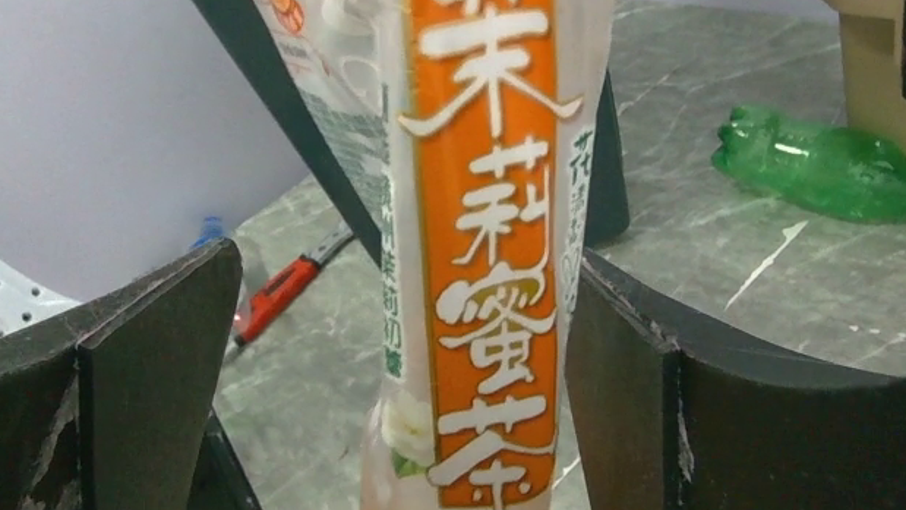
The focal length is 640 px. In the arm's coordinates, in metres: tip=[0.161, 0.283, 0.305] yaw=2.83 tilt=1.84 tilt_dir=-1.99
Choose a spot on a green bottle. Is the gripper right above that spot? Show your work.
Green bottle: pixel (832, 169)
Spot straight below the gripper: below the image
Error right in the image ≈ 0.223 m
Error up in the image ≈ 0.265 m
Image right, in the arm's axes = (cos(yaw), sin(yaw)) = (cos(2.83), sin(2.83)) = (-0.952, 0.307)
Image up, in the arm's axes = (-sin(yaw), cos(yaw)) = (-0.307, -0.952)
Move = error right * image right + error up * image up = 0.223 * (-0.952, 0.307) + 0.265 * (-0.307, -0.952) = (-0.294, -0.184) m
New position = tip + move = (0.161, 0.283) + (-0.294, -0.184) = (-0.133, 0.099) m
Distance to move = sqrt((-0.294)^2 + (-0.184)^2) = 0.347 m
Lined up (within 0.02 m)? 0.347 >= 0.02, so no
